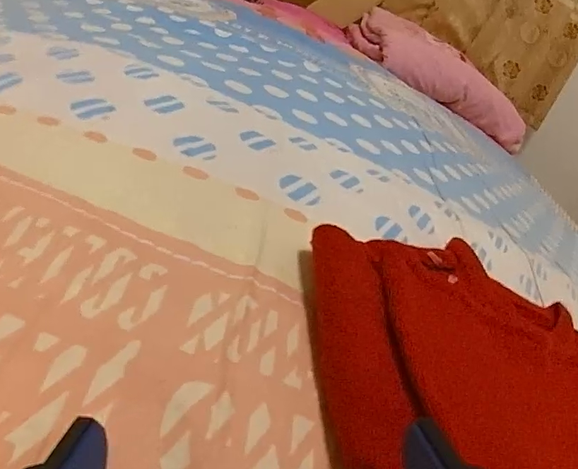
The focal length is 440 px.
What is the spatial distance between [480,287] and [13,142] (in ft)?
0.994

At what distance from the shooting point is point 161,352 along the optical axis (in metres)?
0.140

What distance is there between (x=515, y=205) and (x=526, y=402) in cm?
47.5

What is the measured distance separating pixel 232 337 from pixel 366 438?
0.062 metres

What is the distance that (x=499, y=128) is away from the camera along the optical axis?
1.154 metres

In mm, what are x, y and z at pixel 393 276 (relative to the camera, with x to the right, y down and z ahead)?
(51, 19, 206)

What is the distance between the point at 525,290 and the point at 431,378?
0.240 m

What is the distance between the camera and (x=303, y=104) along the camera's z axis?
449 mm

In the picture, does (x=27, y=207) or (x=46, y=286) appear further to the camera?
(x=27, y=207)

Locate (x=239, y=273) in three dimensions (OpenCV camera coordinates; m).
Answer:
(-0.022, 0.017, 0.189)

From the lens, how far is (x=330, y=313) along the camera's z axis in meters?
0.178

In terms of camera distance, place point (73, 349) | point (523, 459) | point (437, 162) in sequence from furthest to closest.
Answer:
point (437, 162)
point (523, 459)
point (73, 349)

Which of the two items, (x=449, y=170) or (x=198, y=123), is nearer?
(x=198, y=123)

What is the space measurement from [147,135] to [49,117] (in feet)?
0.199

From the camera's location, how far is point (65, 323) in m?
0.131

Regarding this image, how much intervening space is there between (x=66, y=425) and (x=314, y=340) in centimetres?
10.7

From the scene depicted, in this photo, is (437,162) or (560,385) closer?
(560,385)

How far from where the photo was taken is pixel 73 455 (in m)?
0.080

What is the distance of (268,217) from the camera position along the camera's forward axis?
0.234 m

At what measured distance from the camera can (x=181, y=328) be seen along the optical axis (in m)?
0.152

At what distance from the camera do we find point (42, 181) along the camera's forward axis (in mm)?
177

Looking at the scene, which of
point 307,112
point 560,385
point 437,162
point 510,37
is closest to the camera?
point 560,385

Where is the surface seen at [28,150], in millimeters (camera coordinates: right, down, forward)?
(-129, -48, 190)
